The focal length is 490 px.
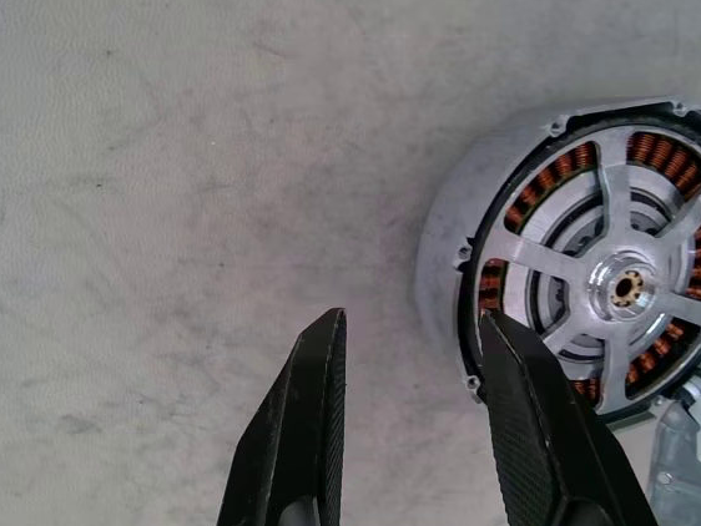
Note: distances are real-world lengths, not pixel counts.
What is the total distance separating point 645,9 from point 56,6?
0.151 m

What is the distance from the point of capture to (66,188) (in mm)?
114

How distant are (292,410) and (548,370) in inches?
1.56

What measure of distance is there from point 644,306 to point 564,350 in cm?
2.2

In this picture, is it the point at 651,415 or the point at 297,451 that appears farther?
the point at 651,415

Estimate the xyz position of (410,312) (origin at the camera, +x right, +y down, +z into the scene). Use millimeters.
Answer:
(18, 14, 142)

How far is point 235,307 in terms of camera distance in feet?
0.428

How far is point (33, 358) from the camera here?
122 millimetres

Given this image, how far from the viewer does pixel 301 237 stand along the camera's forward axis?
0.130m

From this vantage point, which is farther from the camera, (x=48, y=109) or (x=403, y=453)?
(x=403, y=453)

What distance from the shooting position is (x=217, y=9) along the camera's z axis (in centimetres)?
11.2

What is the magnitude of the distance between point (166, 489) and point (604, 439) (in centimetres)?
11.9

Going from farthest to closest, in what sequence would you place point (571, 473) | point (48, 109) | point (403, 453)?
1. point (403, 453)
2. point (48, 109)
3. point (571, 473)

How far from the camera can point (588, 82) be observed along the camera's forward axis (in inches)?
5.41

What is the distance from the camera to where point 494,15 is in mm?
127

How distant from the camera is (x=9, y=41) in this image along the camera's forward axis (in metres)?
0.105

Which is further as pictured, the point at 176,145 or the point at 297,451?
the point at 176,145

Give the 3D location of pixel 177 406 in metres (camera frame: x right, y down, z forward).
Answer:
(-0.046, 0.039, 0.134)

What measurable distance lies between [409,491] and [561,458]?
0.106m

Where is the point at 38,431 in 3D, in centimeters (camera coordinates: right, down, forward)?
(-8.0, 4.3, 12.7)

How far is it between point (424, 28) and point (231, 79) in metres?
0.050

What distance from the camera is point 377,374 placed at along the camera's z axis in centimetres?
14.4

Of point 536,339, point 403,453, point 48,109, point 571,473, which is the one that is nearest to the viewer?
point 571,473
